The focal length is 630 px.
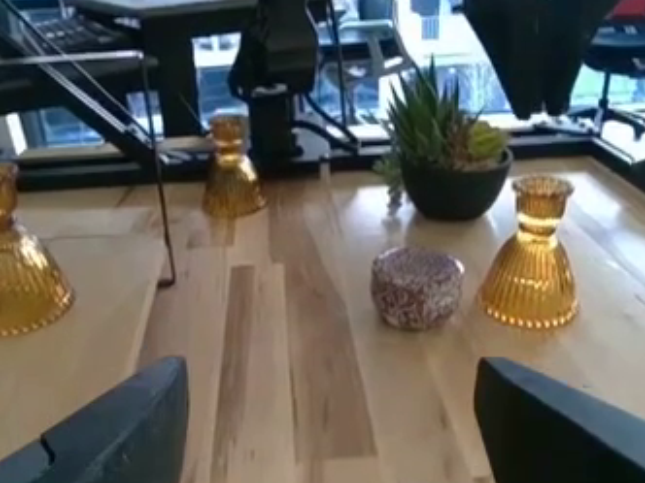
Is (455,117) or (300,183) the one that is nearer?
(455,117)

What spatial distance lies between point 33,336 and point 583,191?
0.541 m

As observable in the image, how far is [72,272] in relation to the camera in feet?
1.413

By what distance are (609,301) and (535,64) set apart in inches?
7.51

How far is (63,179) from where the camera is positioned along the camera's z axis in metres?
0.726

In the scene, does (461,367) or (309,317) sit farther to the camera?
(309,317)

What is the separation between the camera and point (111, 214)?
0.645 meters

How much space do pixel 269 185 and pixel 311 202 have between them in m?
0.071

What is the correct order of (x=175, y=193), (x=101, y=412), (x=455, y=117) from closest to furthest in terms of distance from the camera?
1. (x=101, y=412)
2. (x=455, y=117)
3. (x=175, y=193)

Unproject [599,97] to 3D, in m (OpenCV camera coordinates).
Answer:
(1.511, -0.784, 3.568)

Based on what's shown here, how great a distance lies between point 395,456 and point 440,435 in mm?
30

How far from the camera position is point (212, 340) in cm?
43.1

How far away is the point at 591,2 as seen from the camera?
359 millimetres

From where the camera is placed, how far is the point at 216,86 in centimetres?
121.0

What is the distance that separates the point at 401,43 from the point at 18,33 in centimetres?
297.8

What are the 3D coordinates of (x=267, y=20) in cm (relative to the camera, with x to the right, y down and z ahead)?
(-5.7, -22.3, 64.2)

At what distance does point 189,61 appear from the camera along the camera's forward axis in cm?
118.6

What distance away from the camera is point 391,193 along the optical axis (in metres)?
0.658

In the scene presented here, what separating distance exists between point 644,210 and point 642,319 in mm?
205

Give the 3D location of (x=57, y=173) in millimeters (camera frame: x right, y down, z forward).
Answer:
(-312, -80, 724)

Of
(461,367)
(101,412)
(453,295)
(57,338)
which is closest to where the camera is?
(101,412)

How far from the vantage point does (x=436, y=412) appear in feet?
1.181

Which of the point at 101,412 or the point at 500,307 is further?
the point at 500,307
